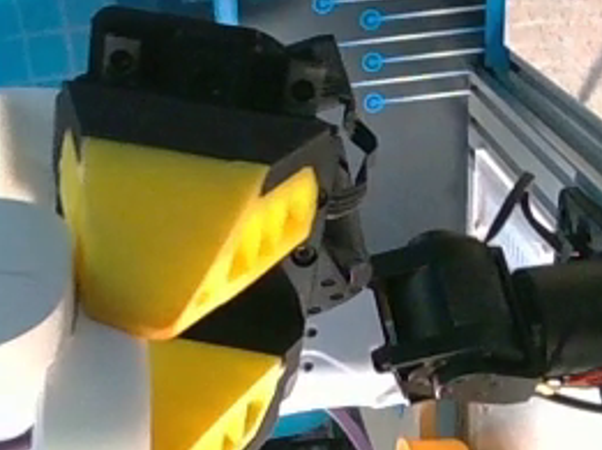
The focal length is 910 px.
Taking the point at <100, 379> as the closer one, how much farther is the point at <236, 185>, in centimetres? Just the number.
2.4
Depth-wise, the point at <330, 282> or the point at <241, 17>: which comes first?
point at <330, 282>
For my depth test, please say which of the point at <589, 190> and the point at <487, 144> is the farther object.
point at <487, 144>
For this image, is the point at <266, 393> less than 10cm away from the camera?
no
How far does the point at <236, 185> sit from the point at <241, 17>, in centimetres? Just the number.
59.6
